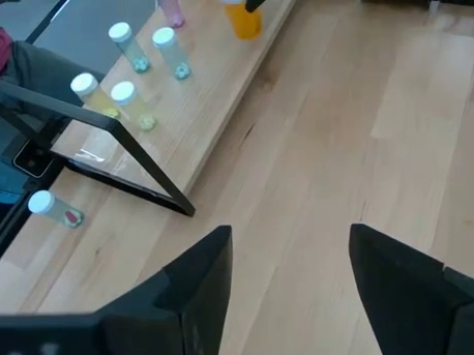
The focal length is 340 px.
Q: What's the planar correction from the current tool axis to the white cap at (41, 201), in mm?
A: left by 255 mm and down by 90 mm
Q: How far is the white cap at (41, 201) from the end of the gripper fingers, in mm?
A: 363 mm
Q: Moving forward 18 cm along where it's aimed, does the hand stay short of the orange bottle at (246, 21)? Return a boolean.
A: true
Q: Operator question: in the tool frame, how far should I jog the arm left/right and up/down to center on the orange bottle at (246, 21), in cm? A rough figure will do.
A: left by 3 cm and up by 10 cm
